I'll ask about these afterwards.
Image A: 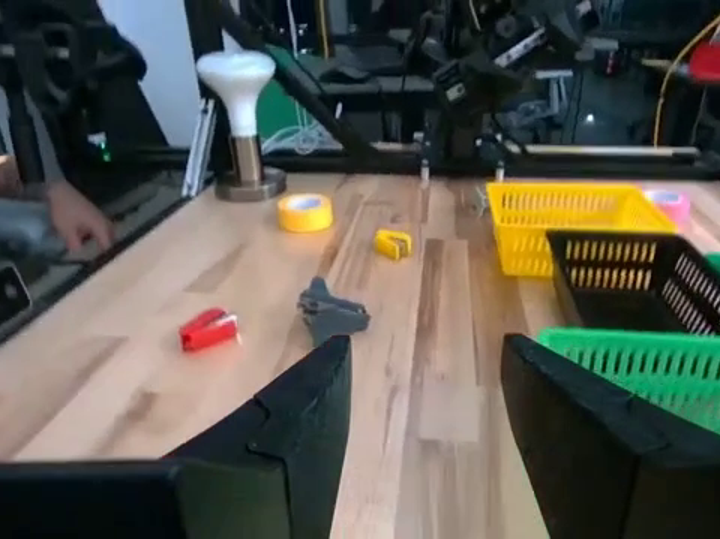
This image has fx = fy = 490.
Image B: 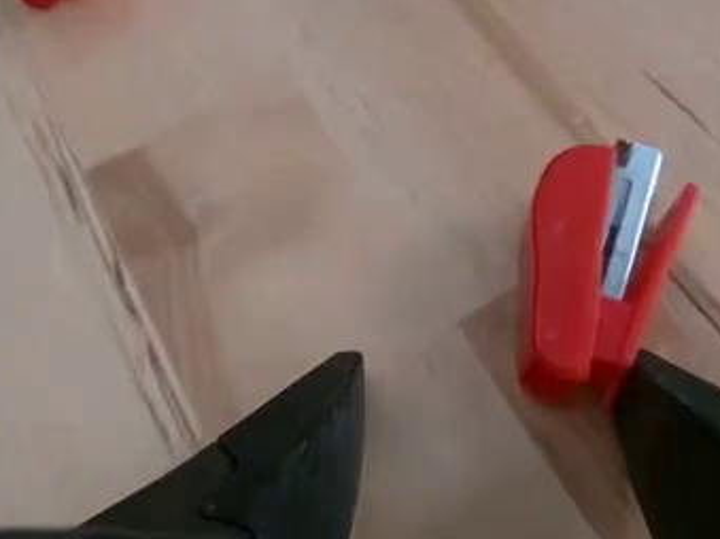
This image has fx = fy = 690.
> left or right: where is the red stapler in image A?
left
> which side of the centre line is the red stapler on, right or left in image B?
right
